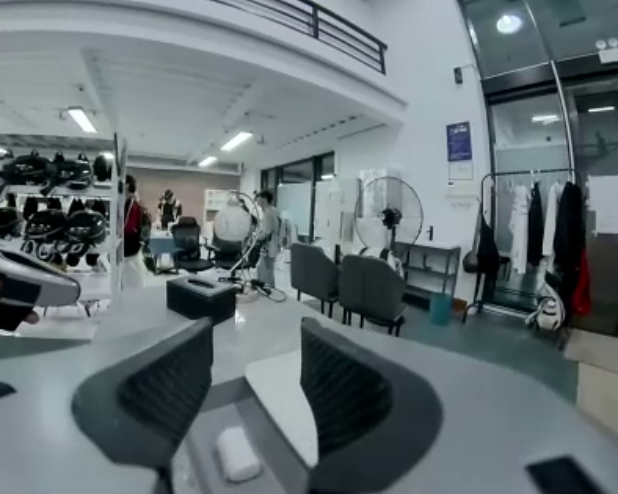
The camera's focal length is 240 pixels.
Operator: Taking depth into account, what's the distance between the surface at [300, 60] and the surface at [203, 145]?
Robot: 3.10 m
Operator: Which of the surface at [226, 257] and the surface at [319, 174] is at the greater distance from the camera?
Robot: The surface at [319, 174]
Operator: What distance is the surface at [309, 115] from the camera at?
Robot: 3.33 m
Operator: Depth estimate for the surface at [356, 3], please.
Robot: 2.56 m
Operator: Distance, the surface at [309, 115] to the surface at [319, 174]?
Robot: 1.57 m
